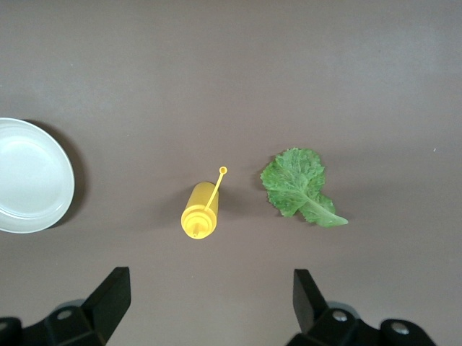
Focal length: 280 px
Give the lateral move that would center the gripper on the green lettuce leaf. (Unit: millimeters)
right by 121 mm
What's the distance from the claw tips to the yellow squeeze bottle? (Unit: millimeters)
~204 mm
Robot, how far up or down in your own frame do you need to shift to line up with the green lettuce leaf? (Unit: millimeters)
up by 12 mm
How far forward along the gripper's axis does the green lettuce leaf sit relative to the gripper's fingertips? (Unit: millimeters)
~327 mm
